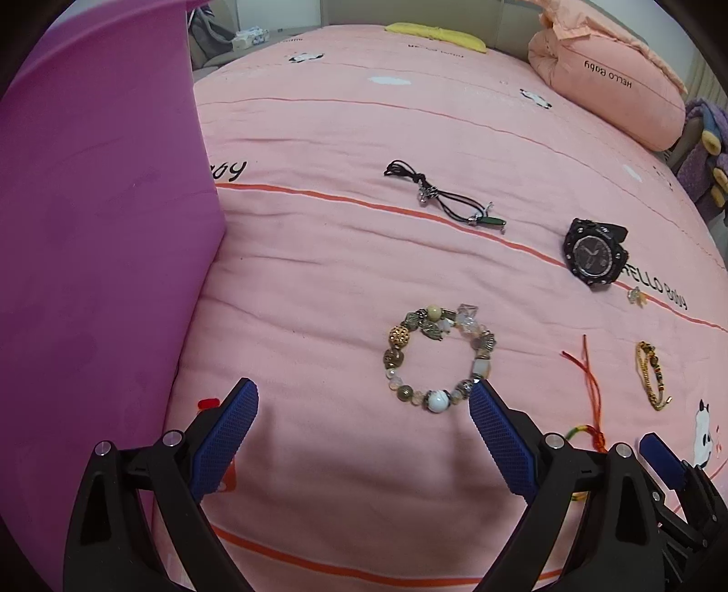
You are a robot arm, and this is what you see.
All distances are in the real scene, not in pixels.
point-to-point distance the spot at column 321, row 415–the spot at column 194, row 357 - 8.7 centimetres
the spot at column 497, row 523 range from camera - 10.6 centimetres
distance between the spot at column 298, row 94 and the spot at column 299, row 327 - 40.0 centimetres
closest to lens, the spot at column 194, row 357 or the spot at column 298, row 94 - the spot at column 194, row 357
the spot at column 602, row 285 to the spot at column 299, row 327 depth separation - 3.0 centimetres
